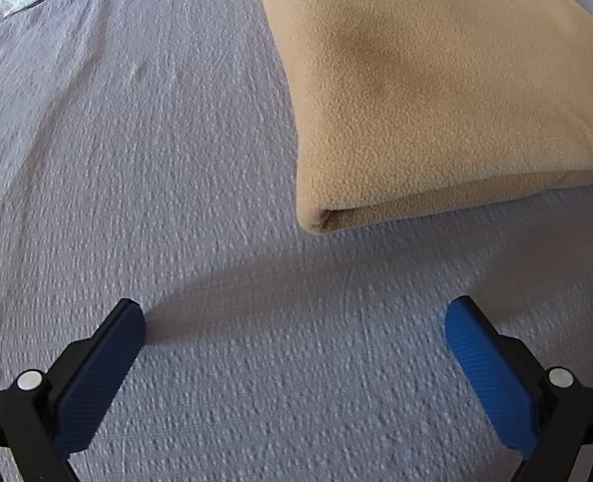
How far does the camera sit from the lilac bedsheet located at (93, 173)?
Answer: Roughly 13.8 cm.
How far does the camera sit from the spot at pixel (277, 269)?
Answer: Roughly 12.2 cm.
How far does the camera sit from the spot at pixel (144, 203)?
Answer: Roughly 13.2 cm.
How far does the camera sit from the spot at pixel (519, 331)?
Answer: Roughly 11.0 cm.
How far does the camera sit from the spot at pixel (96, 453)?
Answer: Roughly 9.2 cm.
